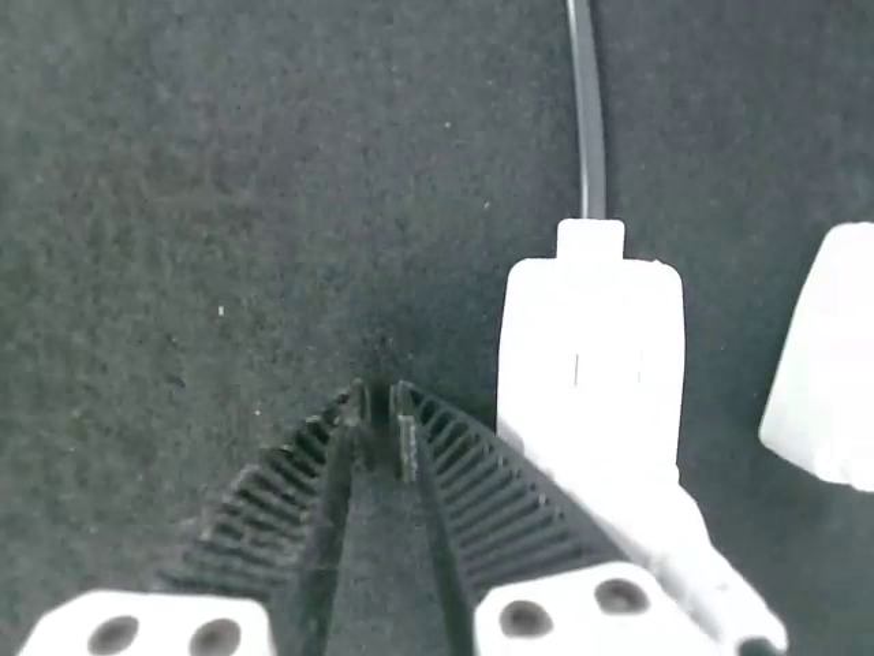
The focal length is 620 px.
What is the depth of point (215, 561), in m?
0.084
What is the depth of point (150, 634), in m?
0.070
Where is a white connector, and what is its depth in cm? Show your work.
Location: (817, 422)
Endpoints: (816, 256), (816, 476)
Size in the image = 476 - 256 = 220 px
Real size ≈ 4.4 cm
Distance from the camera = focal length · real size / size in the image = 620 · 4.4 / 220 = 12.4 cm
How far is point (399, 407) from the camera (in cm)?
11.8
